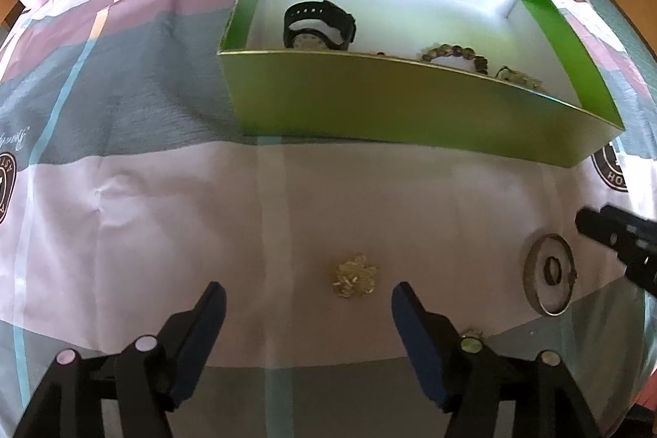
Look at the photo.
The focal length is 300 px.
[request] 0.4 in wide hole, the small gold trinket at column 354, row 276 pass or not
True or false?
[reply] false
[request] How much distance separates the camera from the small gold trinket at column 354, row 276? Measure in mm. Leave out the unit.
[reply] 141
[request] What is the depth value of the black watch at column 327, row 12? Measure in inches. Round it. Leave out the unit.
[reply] 8
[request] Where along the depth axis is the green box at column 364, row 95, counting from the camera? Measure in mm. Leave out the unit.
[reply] 135
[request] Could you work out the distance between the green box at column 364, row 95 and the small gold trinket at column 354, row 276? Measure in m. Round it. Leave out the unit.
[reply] 0.09
